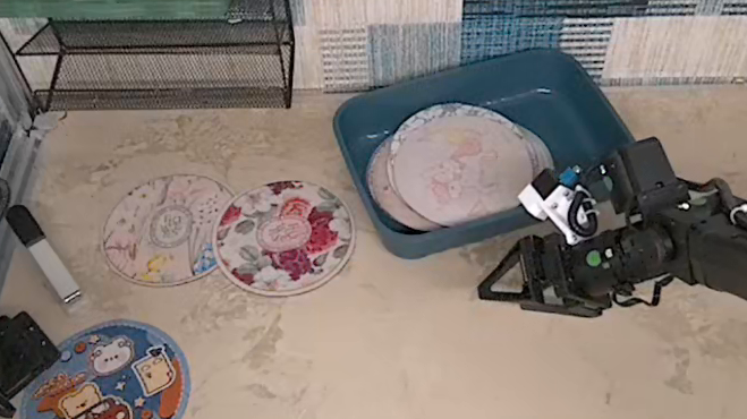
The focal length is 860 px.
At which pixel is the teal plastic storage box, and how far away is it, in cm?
(584, 128), 117.2 cm
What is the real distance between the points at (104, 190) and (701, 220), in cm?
77.3
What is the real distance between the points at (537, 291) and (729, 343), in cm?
30.2
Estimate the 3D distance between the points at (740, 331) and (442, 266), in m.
0.354
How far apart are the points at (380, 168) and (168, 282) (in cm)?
30.4
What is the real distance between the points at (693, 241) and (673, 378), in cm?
31.2
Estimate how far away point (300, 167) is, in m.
1.171
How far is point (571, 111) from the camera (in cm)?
118.9
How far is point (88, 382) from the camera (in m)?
0.958
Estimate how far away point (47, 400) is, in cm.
94.9
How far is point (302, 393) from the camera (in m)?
0.949
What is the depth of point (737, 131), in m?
1.210
